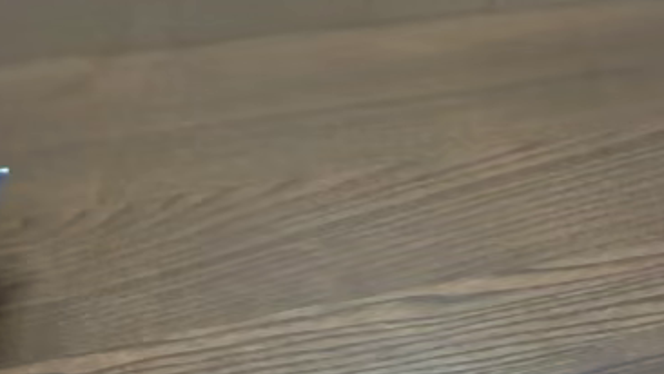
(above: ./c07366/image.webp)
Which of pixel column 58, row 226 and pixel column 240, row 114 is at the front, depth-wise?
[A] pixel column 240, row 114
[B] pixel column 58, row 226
B
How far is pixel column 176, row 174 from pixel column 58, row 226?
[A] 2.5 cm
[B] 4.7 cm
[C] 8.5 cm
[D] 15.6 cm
C
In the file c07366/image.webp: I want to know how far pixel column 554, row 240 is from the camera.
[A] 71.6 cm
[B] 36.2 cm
B
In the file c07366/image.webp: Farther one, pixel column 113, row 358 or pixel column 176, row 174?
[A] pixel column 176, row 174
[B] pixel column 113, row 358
A
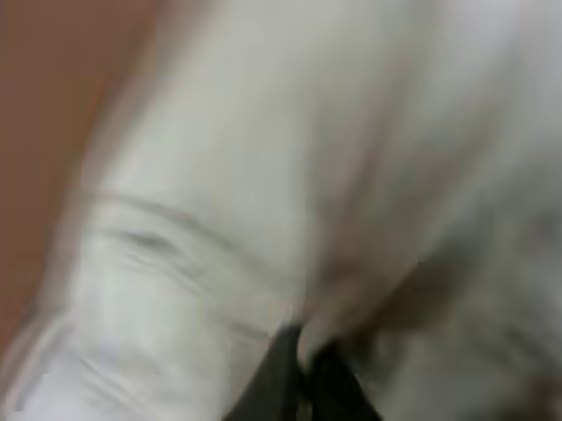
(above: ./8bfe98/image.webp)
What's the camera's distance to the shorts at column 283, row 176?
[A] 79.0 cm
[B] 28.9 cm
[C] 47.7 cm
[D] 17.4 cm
D
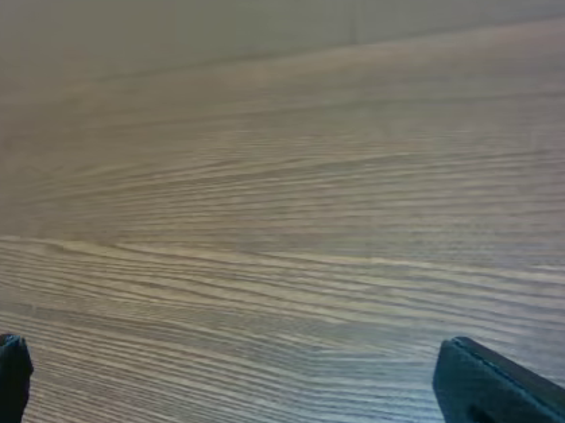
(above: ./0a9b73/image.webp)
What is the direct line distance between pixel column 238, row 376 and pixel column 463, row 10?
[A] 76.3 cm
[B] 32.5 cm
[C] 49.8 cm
C
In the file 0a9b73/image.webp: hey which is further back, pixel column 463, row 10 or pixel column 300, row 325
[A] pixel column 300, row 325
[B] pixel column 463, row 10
B
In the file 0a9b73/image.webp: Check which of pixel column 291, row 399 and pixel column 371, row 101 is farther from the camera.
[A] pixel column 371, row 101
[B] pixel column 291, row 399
A
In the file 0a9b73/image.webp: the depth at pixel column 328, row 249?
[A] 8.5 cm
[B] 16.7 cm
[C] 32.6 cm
C
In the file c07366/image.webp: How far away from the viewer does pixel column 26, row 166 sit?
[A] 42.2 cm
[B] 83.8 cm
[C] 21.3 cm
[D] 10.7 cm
A
